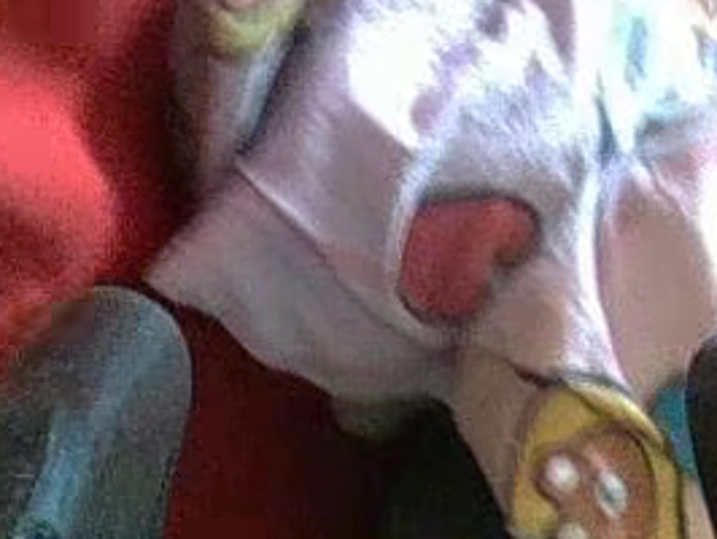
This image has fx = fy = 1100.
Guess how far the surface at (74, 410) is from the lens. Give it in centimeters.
7.7cm
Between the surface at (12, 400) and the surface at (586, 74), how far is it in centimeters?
35.0cm
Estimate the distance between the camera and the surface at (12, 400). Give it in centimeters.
7.8cm
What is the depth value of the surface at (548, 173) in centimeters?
39.7cm
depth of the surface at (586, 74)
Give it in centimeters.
40.2cm
